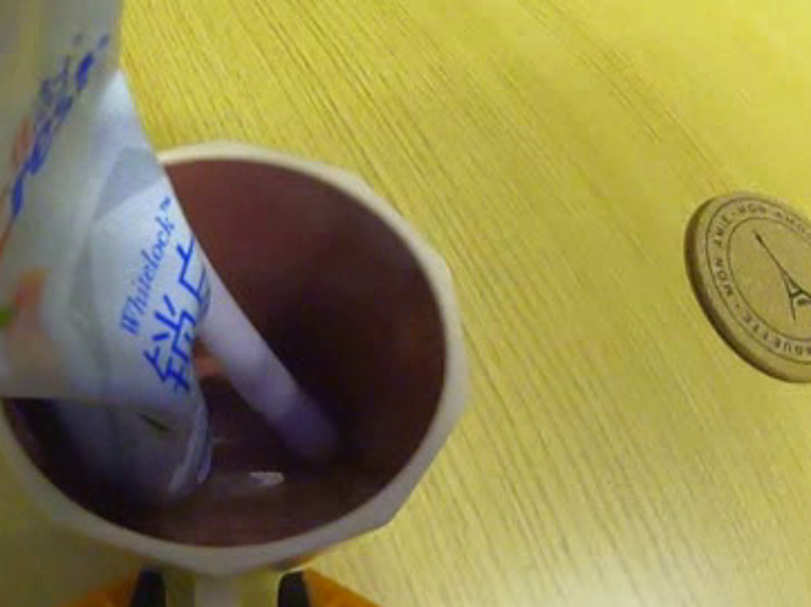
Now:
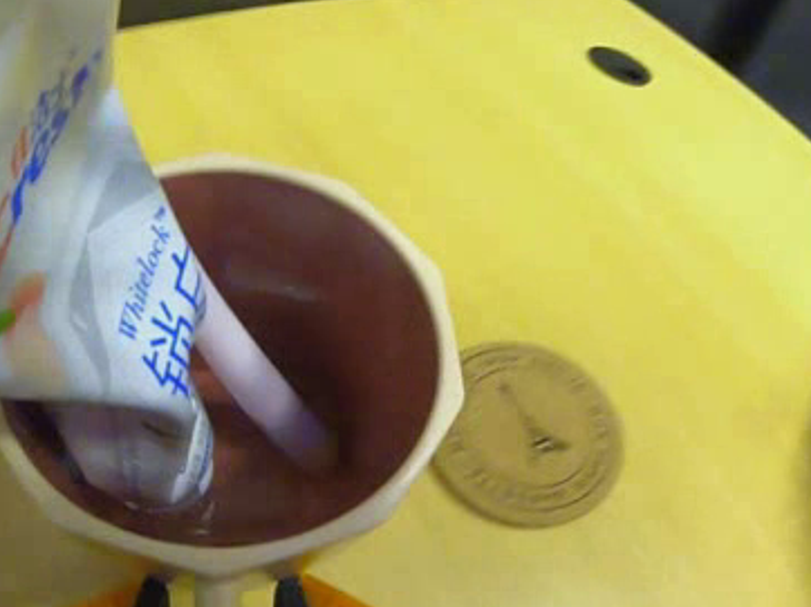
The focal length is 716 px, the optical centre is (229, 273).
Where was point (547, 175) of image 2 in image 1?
[748, 52]
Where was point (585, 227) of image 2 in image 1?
[789, 103]
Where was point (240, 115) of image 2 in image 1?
out of view
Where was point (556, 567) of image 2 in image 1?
[809, 421]
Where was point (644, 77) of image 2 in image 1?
out of view
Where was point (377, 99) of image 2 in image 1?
out of view
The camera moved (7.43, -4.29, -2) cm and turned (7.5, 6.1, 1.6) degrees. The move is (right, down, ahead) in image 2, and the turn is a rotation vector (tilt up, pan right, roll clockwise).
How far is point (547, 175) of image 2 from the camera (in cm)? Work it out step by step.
In image 1: (748, 52)
Lens distortion: too large to triangulate
Depth by eye ≈ 37.5 cm
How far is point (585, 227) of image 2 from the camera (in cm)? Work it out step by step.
In image 1: (789, 103)
Lens distortion: too large to triangulate
Depth by eye ≈ 35.1 cm
